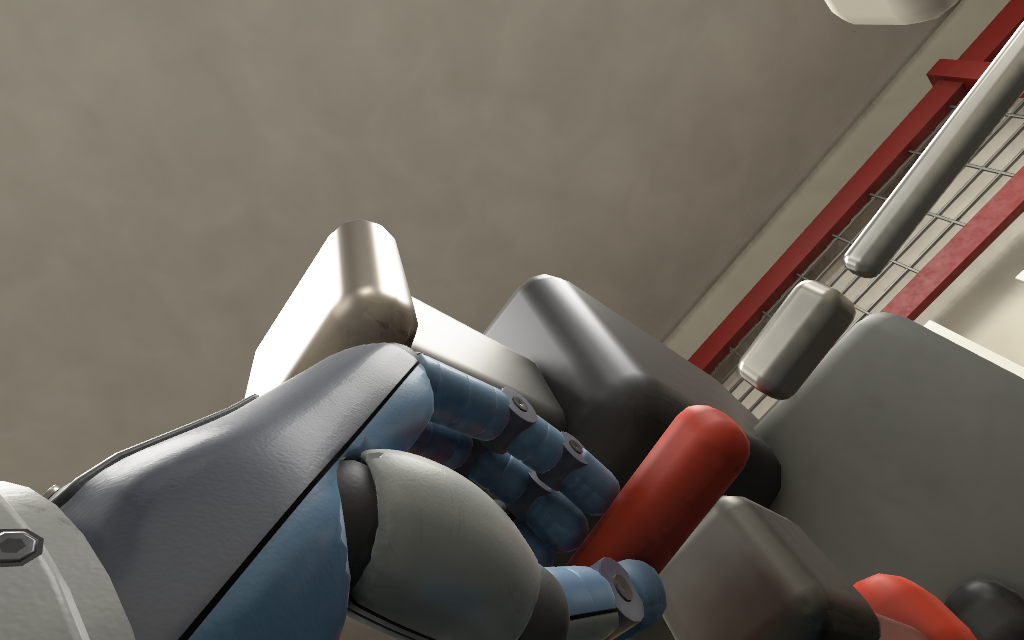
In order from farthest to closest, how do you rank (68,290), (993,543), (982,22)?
1. (982,22)
2. (68,290)
3. (993,543)

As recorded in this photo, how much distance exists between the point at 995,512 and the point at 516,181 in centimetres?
279.5

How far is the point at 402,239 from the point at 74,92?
1.523m

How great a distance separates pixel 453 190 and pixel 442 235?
0.866ft

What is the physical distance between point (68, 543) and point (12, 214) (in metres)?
3.262

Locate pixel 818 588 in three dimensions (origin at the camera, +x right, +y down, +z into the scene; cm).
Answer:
(8.7, 7.7, 15.1)

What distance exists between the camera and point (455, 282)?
3184 millimetres

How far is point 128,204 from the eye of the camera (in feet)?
8.213

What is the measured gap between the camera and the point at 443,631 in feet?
0.258

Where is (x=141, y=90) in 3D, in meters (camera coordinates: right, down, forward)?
(-1.614, -1.000, 2.311)

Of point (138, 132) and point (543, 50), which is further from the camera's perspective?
point (543, 50)

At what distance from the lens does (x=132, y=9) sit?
2175mm

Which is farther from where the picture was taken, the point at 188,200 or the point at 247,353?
the point at 247,353

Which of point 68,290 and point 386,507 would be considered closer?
point 386,507

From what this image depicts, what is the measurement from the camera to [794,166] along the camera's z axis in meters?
3.480

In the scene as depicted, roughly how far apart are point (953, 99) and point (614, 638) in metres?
3.759

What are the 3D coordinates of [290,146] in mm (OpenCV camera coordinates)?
(-1077, -844, 2581)

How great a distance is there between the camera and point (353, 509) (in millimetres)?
74

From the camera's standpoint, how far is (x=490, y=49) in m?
2.627

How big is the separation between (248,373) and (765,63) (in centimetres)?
350.0

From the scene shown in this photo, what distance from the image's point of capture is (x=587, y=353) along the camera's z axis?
43.8 cm

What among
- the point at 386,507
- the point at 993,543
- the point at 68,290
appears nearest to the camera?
the point at 386,507

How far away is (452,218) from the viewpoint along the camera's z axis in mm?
2988
